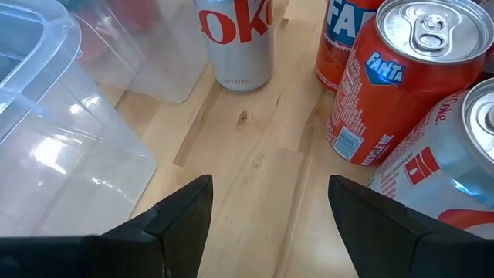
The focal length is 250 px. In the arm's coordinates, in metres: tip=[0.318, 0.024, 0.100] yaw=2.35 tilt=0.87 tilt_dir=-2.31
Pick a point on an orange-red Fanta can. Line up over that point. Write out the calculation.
Orange-red Fanta can: pixel (386, 77)
Going straight down, the gripper lands at: (271, 229)
Gap right in the picture ≈ 0.063 m
Gap up in the picture ≈ 0.055 m
Picture right, in the arm's axes = (cos(yaw), sin(yaw)) = (cos(2.35), sin(2.35)) = (-0.703, 0.711)
Picture up, in the arm's axes = (-sin(yaw), cos(yaw)) = (-0.711, -0.703)
Move = gap right × picture right + gap up × picture up = 0.063 × (-0.703, 0.711) + 0.055 × (-0.711, -0.703) = (-0.083, 0.006) m
Goal = tip + move = (0.318, 0.024) + (-0.083, 0.006) = (0.235, 0.030) m
Length of the move = √((-0.083)² + 0.006²) = 0.083 m
Lined up before moving (within 0.02 m)? 0.083 ≥ 0.02, so no
